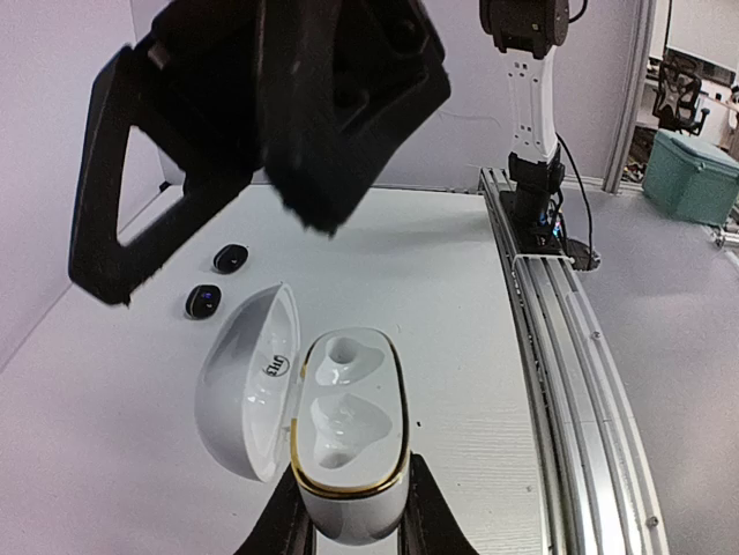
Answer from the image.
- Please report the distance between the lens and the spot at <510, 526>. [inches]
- 10.9 in.
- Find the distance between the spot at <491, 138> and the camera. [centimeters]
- 75.1 cm.
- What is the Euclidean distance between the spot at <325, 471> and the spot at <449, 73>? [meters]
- 0.762 m.
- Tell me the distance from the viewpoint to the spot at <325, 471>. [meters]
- 0.064 m.
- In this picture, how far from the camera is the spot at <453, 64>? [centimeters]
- 66.4 cm.
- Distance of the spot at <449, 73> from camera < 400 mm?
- Nope.
